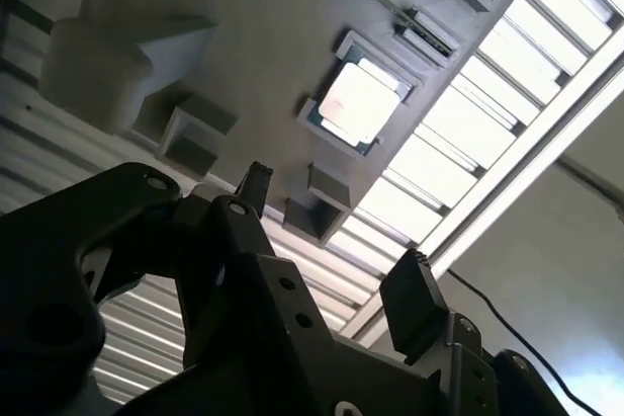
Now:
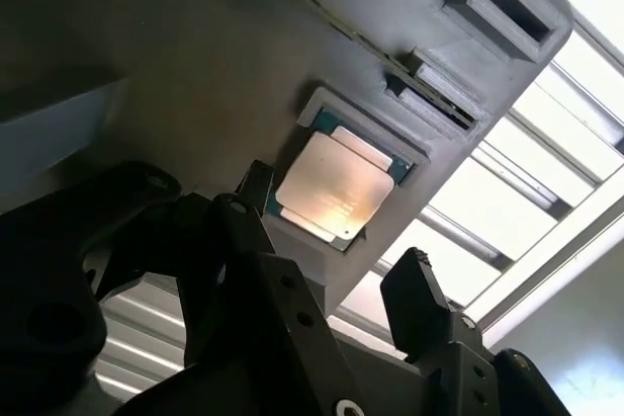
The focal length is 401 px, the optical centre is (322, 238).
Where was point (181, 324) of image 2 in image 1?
hidden
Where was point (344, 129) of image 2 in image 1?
[366, 60]
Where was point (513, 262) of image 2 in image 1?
[486, 171]
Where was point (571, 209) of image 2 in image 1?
[525, 127]
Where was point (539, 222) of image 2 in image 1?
[501, 137]
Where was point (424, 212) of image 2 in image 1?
[420, 127]
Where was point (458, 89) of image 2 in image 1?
[441, 29]
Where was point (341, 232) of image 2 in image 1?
[362, 137]
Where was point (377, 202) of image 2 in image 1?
[388, 114]
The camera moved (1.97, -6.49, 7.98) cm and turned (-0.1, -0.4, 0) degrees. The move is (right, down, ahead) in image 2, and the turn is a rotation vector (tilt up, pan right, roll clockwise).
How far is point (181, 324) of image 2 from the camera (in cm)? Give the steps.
Match in image 1: hidden, so can't triangulate
Depth by eye ~ 24.6 cm
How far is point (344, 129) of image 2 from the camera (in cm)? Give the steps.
Match in image 1: (366, 60)
Lens distortion: small
Corrected for the turn = (366, 60) rotated by (0.1, 0.4, 0) degrees = (369, 59)
Shift in y = 59 - 129 = -70 px
Pixels from centre = 59 - 238 = -179 px
Depth = (focal length * move down - pixels from centre * move ahead) / shift = (401 * (-6.49) - (-179) * 7.98) / (-70) = (-2602.49 - (-1428.42)) / (-70) = -1174.07 / (-70) = 16.8 cm
